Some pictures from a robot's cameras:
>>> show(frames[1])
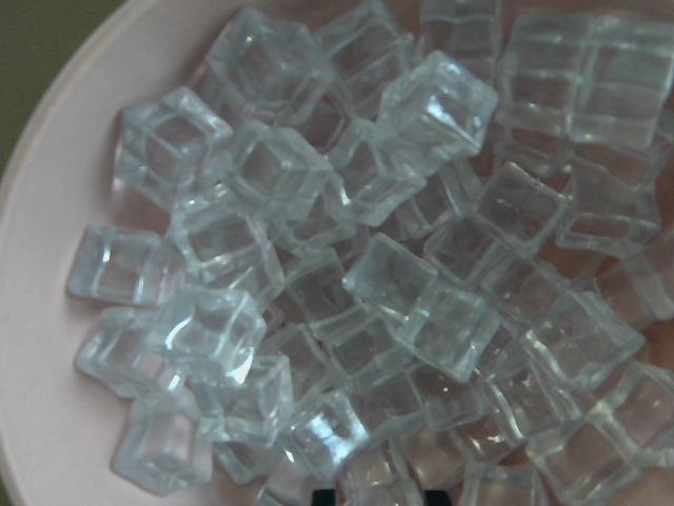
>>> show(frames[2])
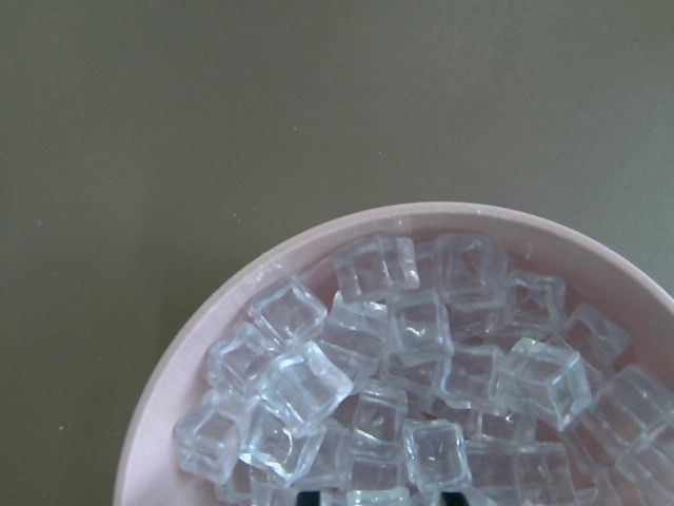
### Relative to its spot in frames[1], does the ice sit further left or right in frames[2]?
Right

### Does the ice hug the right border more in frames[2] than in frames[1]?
Yes

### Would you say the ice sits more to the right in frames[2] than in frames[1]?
Yes

